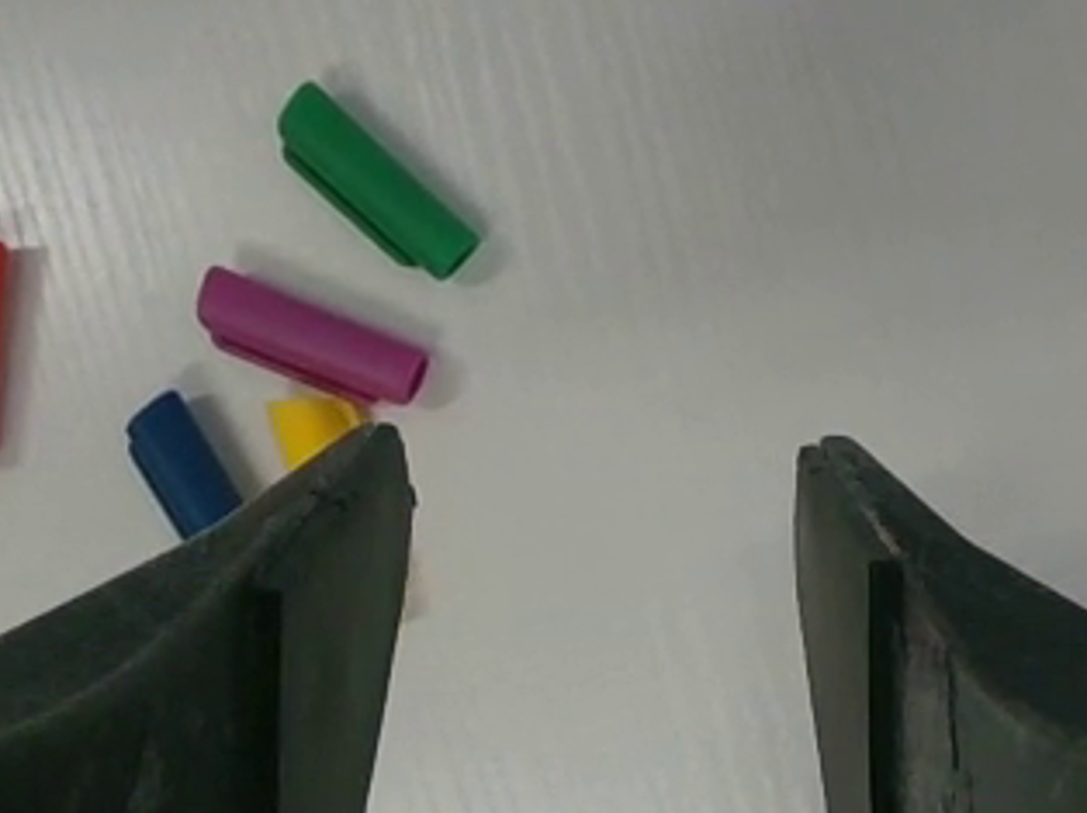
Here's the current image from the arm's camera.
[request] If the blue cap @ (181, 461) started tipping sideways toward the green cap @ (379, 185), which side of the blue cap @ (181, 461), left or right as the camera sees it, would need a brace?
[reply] Right
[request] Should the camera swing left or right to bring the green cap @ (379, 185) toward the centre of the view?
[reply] Left
